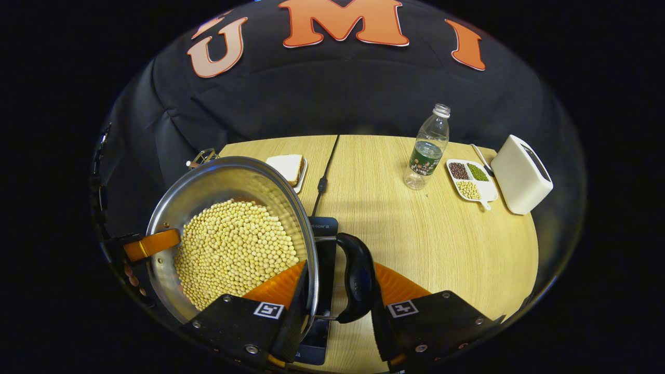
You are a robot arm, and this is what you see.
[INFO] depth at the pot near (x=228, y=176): 192 millimetres
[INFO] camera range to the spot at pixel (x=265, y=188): 181 millimetres
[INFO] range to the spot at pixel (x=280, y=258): 168 millimetres
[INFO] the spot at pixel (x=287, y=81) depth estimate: 416 millimetres
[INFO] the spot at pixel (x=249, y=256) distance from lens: 170 millimetres
